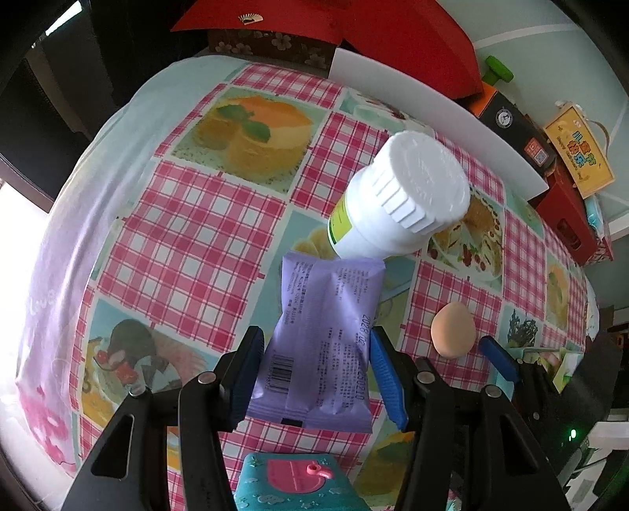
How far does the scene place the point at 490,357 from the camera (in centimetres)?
17.5

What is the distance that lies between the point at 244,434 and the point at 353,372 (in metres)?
0.108

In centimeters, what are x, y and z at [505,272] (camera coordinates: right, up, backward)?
(22.5, -0.2, -21.7)

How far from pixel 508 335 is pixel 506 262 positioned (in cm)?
8.7

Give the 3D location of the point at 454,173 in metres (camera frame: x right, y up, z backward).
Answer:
(0.069, 0.048, -0.097)

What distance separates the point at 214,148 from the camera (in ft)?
0.595

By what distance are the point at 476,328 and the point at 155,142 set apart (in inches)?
14.28

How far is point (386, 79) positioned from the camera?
0.239 m

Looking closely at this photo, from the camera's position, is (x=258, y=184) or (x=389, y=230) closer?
(x=389, y=230)

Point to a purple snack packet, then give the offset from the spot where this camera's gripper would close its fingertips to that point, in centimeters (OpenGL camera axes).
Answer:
[330,310], offset (0.9, 1.5, 1.3)

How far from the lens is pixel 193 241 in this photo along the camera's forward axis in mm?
164

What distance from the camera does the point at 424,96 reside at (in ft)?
0.786

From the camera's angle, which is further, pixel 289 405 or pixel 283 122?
pixel 283 122

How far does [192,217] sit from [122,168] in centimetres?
10.4

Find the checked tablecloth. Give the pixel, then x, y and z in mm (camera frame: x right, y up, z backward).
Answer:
(188, 235), at (-94, 26, -164)

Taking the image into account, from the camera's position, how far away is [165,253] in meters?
0.157

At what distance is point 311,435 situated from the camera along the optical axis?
152 mm

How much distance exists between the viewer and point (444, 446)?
4.3cm

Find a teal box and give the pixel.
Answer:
(298, 483)

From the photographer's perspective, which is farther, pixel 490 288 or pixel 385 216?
pixel 490 288
